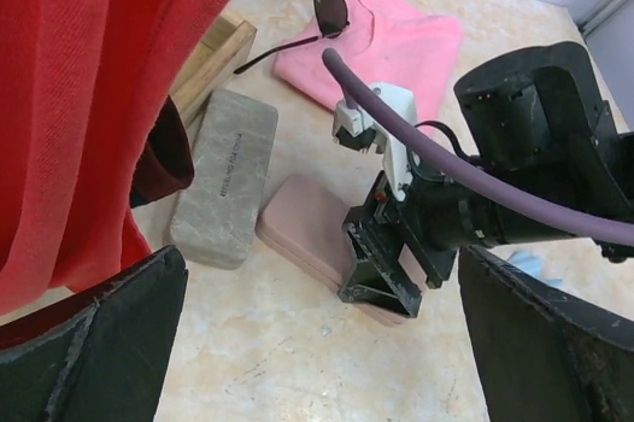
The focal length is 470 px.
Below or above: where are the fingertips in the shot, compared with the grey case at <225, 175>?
below
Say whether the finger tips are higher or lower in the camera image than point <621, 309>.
higher
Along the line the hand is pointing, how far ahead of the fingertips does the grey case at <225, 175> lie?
about 18.8 centimeters
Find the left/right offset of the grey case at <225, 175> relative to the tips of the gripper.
left: 8.2 centimeters
